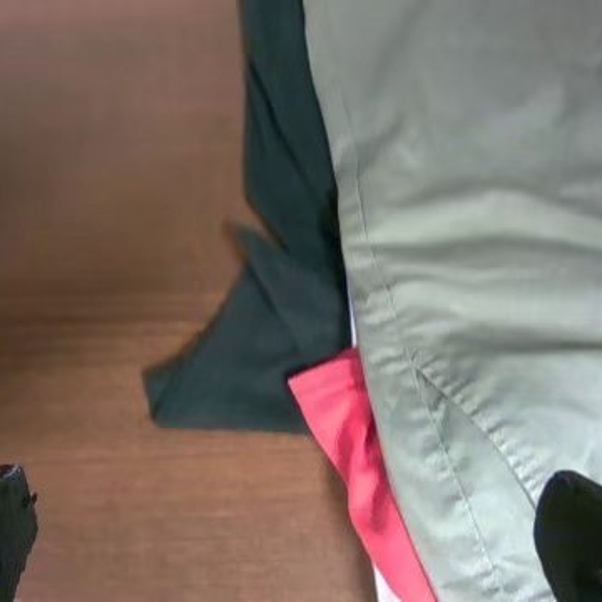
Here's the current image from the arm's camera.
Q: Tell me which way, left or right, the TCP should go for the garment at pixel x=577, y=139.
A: right
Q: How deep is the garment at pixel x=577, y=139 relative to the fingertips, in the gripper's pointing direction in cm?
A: 29.9 cm
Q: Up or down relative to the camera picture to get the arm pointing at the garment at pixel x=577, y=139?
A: up
